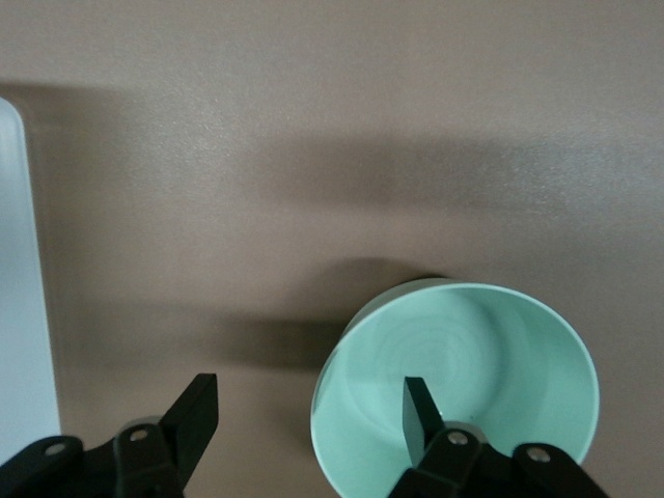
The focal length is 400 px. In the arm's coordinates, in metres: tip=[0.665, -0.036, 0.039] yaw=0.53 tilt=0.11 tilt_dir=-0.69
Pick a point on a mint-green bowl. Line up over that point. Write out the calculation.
Mint-green bowl: at (505, 367)
Spot straight below the gripper: (310, 402)
Gap right in the picture ≈ 0.100 m
Gap up in the picture ≈ -0.008 m, ignoring height (the point only appears above the landing spot because of the viewpoint)
Picture right, in the arm's axes = (cos(yaw), sin(yaw)) = (cos(0.53), sin(0.53)) = (0.863, 0.506)
Picture up, in the arm's axes = (-sin(yaw), cos(yaw)) = (-0.506, 0.863)
Move = gap right * picture right + gap up * picture up = 0.100 * (0.863, 0.506) + (-0.008) * (-0.506, 0.863) = (0.090, 0.044) m
Goal = tip + move = (0.665, -0.036) + (0.090, 0.044) = (0.755, 0.008) m
Length of the move = sqrt(0.090^2 + 0.044^2) = 0.100 m
Lined up before moving (within 0.02 m)? 0.100 >= 0.02, so no
